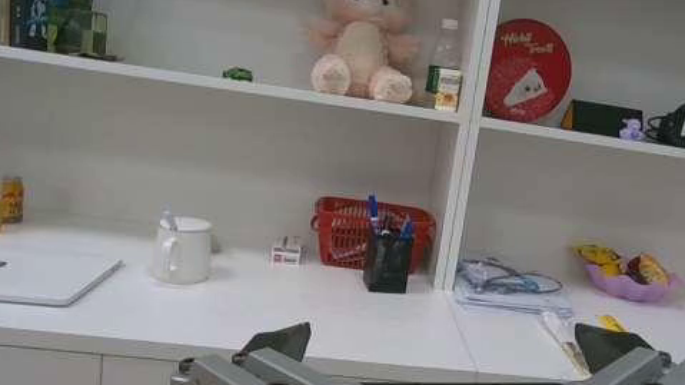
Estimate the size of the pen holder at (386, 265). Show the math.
Actual size ≈ 10.9 cm
Opposite edges: (383, 291), (391, 235)
Size in pixels = sqrt((391 - 383)^2 + (291 - 235)^2) = 57 px
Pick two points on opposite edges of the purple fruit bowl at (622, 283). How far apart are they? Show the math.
Actual size ≈ 16.7 cm
Opposite edges: (592, 280), (671, 290)
Size in pixels = sqrt((671 - 592)^2 + (290 - 280)^2) = 80 px
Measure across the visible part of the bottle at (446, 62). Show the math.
Actual size ≈ 19.0 cm
Opposite edges: (440, 109), (452, 18)
Size in pixels = sqrt((452 - 440)^2 + (109 - 18)^2) = 92 px
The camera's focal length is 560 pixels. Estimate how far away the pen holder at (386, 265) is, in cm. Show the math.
Distance from the camera = focal length * actual size / size in pixels = 560 * 10.9 / 57 = 107.1 cm
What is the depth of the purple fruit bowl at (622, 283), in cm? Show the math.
Distance from the camera = focal length * actual size / size in pixels = 560 * 16.7 / 80 = 116.9 cm
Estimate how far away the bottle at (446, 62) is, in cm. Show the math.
Distance from the camera = focal length * actual size / size in pixels = 560 * 19.0 / 92 = 115.7 cm
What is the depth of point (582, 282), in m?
1.34
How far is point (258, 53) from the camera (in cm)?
122.6
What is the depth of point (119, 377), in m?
0.74
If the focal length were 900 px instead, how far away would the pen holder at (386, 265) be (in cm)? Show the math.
Distance from the camera = focal length * actual size / size in pixels = 900 * 10.9 / 57 = 172.1 cm
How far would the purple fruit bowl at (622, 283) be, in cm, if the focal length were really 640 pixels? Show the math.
Distance from the camera = focal length * actual size / size in pixels = 640 * 16.7 / 80 = 133.6 cm
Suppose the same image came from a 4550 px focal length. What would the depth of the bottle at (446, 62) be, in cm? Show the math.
Distance from the camera = focal length * actual size / size in pixels = 4550 * 19.0 / 92 = 939.7 cm
